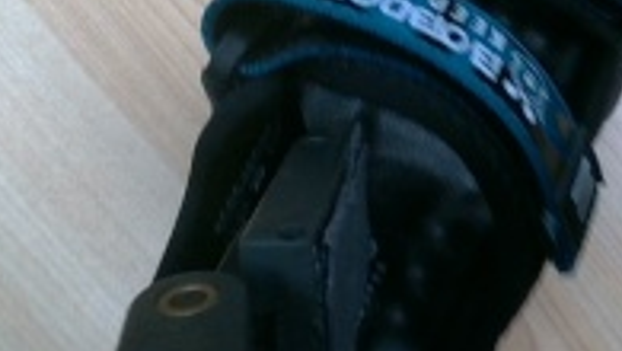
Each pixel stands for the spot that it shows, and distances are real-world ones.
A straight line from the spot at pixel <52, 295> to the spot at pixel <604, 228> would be 14 centimeters long.
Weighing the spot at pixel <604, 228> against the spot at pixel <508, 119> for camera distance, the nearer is the spot at pixel <508, 119>.
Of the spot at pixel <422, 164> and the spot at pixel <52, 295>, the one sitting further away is the spot at pixel <52, 295>.
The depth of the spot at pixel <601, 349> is 18 centimeters.
